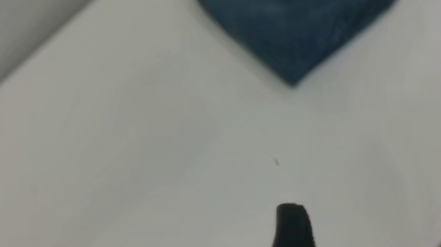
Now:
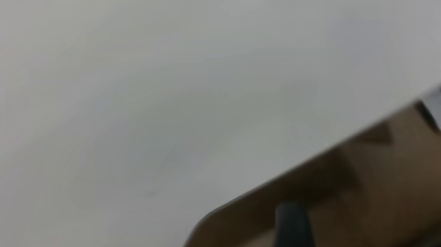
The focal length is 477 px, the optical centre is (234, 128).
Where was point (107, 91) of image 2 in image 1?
out of view
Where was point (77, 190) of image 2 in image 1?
out of view
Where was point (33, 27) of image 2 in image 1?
out of view
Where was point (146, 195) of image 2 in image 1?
out of view
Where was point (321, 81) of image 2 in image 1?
out of view
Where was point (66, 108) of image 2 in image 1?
out of view
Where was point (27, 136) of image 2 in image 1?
out of view
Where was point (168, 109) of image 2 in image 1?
out of view
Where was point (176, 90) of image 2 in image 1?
out of view
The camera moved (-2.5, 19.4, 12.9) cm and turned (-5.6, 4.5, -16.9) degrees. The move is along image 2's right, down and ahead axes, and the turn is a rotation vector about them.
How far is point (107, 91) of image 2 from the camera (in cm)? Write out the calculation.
In image 1: out of view, so can't triangulate
Depth ~ 39.3 cm
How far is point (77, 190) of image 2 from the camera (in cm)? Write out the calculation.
In image 1: out of view, so can't triangulate
Depth ~ 36.6 cm
